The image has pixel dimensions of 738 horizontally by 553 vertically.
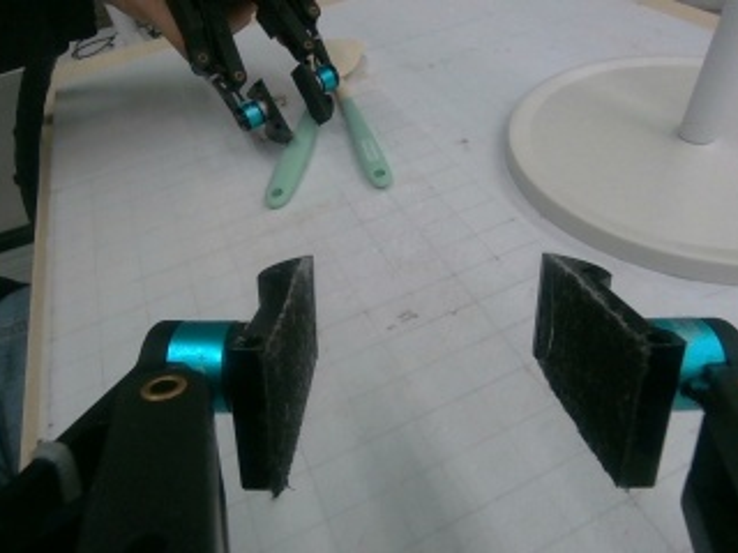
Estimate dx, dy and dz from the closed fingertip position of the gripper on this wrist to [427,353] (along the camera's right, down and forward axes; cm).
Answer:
(1.4, 2.5, 10.0)

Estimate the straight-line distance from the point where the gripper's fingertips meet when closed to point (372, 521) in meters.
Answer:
0.094

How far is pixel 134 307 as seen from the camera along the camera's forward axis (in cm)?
25.3

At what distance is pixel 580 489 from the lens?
16.7 cm

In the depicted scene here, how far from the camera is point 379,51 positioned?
0.431 metres

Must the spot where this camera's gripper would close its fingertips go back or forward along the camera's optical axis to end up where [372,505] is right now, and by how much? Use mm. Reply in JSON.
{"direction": "forward", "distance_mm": 60}

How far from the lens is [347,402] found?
0.660 ft

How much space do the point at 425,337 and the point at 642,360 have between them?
147mm

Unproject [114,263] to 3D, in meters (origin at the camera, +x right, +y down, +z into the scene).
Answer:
(-0.141, -0.007, 0.279)

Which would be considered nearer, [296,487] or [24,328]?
[296,487]

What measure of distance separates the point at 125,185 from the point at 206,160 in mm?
54

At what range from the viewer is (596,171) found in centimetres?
26.5

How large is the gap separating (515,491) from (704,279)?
132 millimetres

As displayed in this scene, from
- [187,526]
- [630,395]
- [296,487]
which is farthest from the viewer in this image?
[296,487]

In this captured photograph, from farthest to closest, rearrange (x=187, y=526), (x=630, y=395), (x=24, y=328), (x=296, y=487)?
(x=24, y=328) > (x=296, y=487) > (x=630, y=395) > (x=187, y=526)

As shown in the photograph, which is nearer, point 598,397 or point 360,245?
point 598,397

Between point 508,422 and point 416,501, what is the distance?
0.045m

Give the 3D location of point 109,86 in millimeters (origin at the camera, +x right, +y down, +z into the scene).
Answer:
(-232, -170, 447)

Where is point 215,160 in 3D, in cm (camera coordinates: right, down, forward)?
(-10.4, -7.9, 34.0)

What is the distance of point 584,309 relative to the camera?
0.091 meters

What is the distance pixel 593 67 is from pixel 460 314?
0.232 metres

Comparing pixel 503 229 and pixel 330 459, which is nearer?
pixel 330 459

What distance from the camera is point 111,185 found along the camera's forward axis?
33.3 centimetres

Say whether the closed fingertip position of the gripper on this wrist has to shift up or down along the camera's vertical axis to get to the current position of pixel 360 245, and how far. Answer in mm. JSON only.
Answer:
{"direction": "up", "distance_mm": 25}

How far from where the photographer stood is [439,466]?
0.179m

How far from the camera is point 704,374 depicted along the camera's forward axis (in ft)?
0.244

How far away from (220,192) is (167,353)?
0.827 ft
